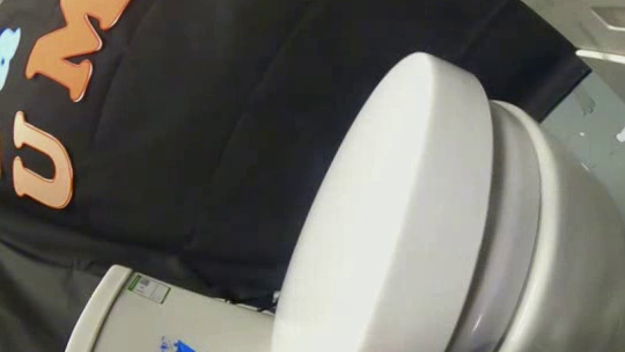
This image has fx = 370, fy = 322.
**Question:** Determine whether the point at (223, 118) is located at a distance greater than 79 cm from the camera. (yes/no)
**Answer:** yes

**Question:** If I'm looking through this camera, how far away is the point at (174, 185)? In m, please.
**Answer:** about 1.168 m

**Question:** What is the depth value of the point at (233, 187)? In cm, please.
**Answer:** about 117.2 cm

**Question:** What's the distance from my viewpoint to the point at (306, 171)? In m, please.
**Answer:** about 1.136 m

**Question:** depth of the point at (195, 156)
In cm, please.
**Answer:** about 111.2 cm

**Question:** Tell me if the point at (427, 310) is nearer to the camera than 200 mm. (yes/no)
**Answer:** yes

